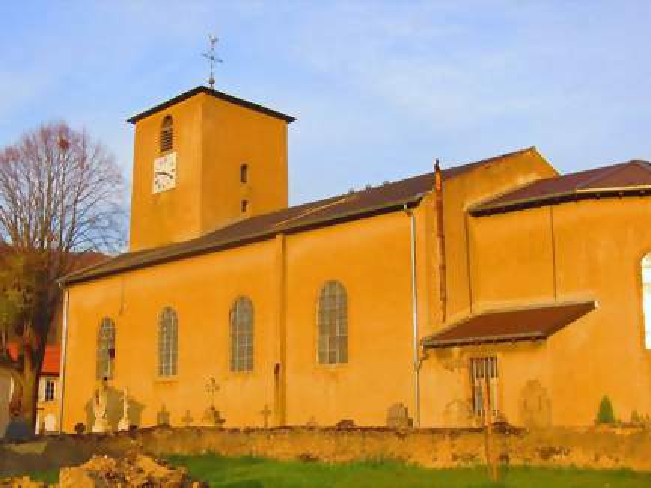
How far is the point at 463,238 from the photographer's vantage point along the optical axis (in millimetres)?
24609

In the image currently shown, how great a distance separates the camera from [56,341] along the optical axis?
233 feet

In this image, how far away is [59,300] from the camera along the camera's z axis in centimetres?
4364

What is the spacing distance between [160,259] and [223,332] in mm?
4490

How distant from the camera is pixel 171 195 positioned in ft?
124

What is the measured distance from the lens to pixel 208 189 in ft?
120

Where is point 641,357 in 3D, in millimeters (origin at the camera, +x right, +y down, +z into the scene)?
(7599, 2740, 20941)

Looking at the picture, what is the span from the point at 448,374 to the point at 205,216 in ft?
55.0

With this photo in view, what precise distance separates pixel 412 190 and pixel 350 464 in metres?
10.3

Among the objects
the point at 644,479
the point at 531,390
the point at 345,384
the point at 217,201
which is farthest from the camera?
the point at 217,201

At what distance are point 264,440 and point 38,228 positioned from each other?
24.5m

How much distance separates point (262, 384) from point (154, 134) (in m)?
16.5

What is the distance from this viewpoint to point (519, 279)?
23466 millimetres

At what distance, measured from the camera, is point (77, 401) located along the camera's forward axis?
35.1 metres

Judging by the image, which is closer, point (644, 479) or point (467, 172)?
point (644, 479)

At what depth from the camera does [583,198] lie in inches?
882

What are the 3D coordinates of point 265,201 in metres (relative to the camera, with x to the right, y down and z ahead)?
(-2.59, -1.87, 38.73)

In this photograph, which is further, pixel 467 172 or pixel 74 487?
pixel 467 172

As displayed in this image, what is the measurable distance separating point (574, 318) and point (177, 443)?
10411 millimetres

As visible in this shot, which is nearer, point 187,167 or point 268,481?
point 268,481

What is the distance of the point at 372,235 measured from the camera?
82.3ft

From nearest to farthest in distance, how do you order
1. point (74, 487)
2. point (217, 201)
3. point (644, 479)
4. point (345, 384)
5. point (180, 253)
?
1. point (74, 487)
2. point (644, 479)
3. point (345, 384)
4. point (180, 253)
5. point (217, 201)

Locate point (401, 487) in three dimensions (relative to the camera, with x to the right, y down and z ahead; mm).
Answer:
(1320, 4217, 15267)
